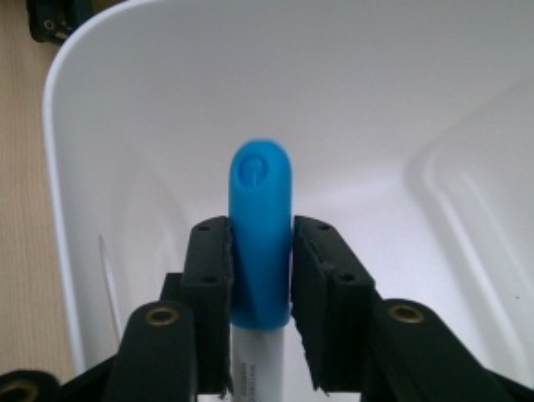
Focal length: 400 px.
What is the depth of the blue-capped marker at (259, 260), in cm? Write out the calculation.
True span ≈ 4.5 cm
Opposite edges: (259, 141), (259, 329)
Apparent span = 329 − 141 = 188 px
Distance = focal length × true span / apparent span = 400 × 4.5 / 188 = 9.6 cm
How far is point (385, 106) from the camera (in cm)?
19.9
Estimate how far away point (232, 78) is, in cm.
14.6
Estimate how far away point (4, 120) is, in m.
0.254
